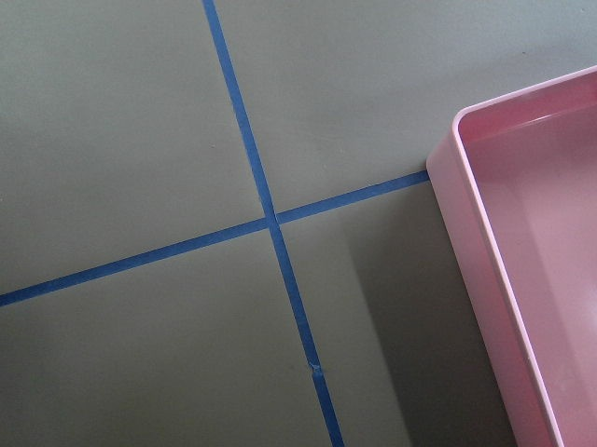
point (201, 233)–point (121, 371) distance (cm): 14.2
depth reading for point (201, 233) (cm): 39.1
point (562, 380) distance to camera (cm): 37.7
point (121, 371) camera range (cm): 38.6
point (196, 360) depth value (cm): 38.5
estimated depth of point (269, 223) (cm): 39.1
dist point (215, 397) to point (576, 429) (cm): 31.6
